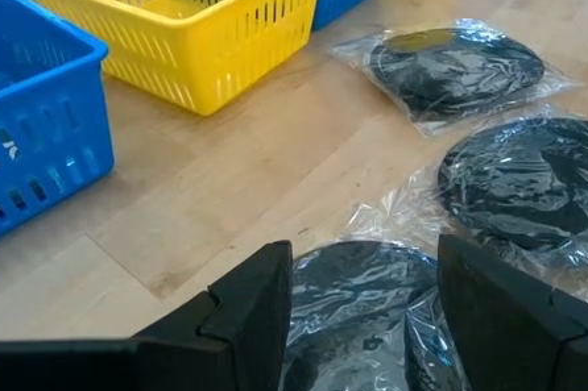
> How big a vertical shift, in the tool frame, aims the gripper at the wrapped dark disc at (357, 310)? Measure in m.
down: 0.027 meters
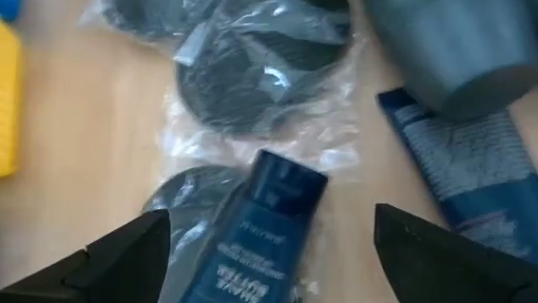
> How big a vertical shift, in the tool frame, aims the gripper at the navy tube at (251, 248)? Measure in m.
down: 0.023 meters
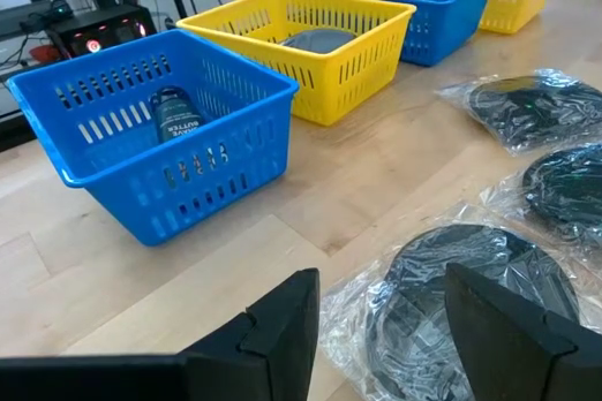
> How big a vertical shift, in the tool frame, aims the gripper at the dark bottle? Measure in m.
up: 0.033 meters
